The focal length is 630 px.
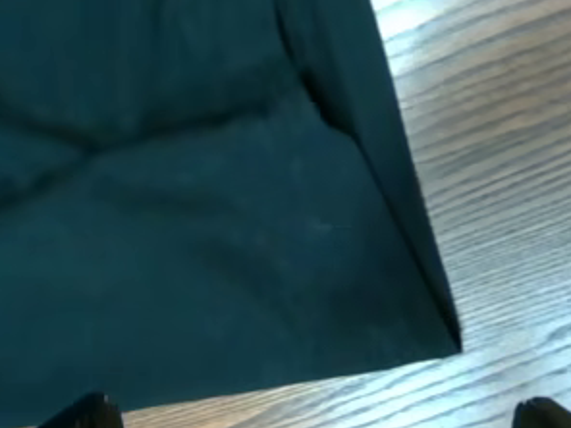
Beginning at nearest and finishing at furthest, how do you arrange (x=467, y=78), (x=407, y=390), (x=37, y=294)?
1. (x=467, y=78)
2. (x=407, y=390)
3. (x=37, y=294)

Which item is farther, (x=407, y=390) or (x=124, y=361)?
(x=124, y=361)

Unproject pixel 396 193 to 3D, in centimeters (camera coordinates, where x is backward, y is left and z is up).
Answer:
(-27.8, -5.0, 0.9)

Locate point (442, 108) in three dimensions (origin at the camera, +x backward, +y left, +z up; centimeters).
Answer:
(-26.0, -6.7, 4.4)

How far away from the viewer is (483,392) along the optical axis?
0.30 metres

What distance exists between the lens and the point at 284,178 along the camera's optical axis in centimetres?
28.6

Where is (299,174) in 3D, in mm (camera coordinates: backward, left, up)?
(-284, -7, 18)

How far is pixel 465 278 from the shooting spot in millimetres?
285

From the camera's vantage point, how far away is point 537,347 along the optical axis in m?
0.29

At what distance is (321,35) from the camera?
0.854ft

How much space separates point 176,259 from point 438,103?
0.15 metres

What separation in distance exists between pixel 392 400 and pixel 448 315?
0.06m

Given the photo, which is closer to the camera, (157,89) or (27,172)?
(157,89)

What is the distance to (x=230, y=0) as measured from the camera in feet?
0.87

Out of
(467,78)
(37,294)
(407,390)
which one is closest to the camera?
(467,78)

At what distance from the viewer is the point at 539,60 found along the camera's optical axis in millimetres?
244

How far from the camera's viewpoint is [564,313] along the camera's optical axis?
279 millimetres

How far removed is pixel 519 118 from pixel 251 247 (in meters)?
0.14

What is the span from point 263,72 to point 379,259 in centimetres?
10.0

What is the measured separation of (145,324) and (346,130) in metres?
0.15

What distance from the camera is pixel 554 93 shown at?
24.7cm

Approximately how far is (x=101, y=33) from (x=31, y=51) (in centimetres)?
3.7

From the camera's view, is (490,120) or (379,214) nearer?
(490,120)
